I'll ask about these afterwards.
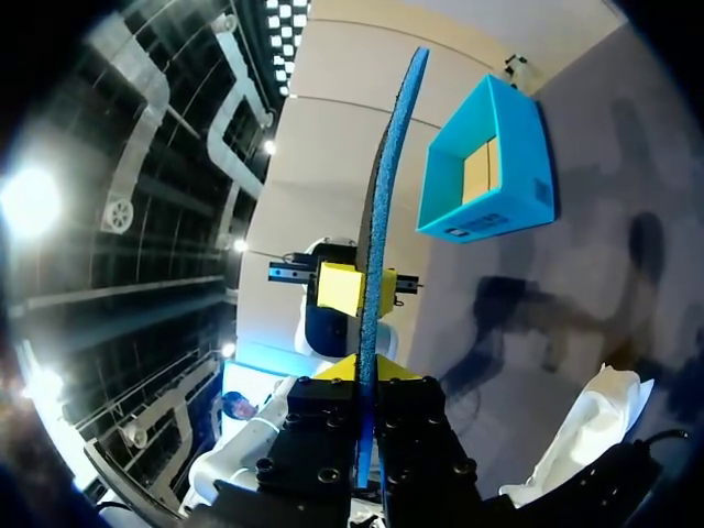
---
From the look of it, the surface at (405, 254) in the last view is 6.2ft from the camera.
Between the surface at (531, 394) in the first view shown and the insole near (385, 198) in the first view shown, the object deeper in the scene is the surface at (531, 394) in the first view shown.
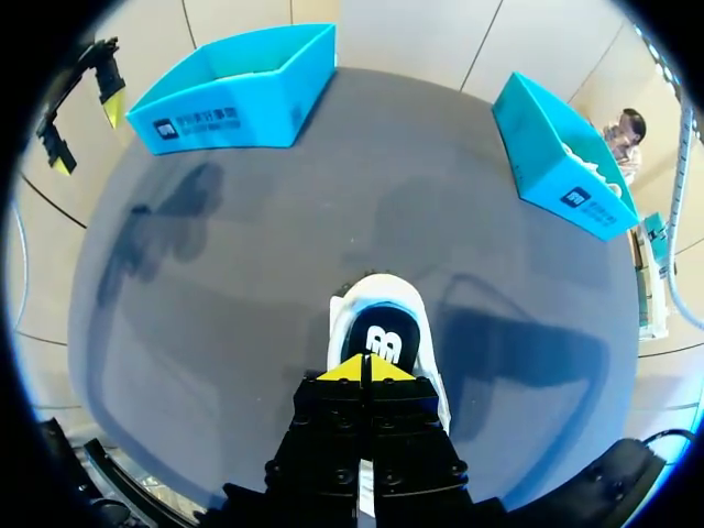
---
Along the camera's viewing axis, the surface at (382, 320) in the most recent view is 0.6ft out.
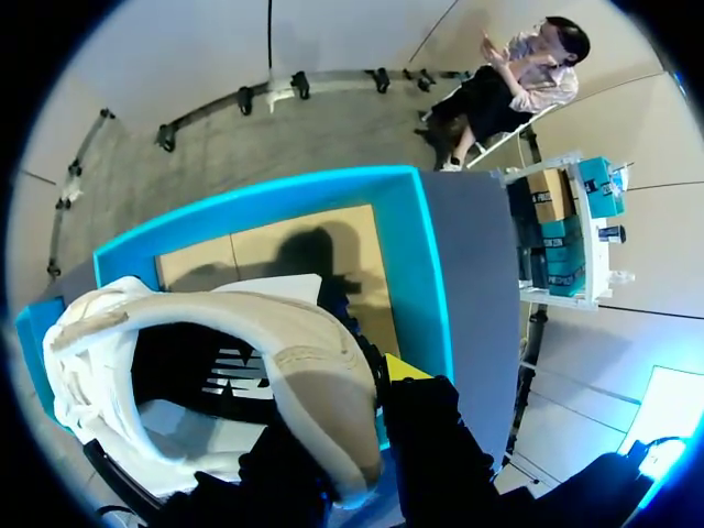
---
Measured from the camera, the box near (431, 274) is 0.7ft away.
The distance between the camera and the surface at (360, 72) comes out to 3.6ft.
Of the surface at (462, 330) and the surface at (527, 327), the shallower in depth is the surface at (462, 330).
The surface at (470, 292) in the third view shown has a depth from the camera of 1.3ft.
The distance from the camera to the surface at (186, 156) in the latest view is 2.8ft.
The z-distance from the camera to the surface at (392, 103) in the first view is 5.3ft.
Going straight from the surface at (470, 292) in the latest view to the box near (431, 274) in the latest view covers 0.7ft.
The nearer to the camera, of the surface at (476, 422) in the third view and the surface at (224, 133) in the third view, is the surface at (476, 422) in the third view.
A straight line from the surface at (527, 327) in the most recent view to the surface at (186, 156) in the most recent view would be 8.7ft long.
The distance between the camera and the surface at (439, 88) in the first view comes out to 4.8ft.
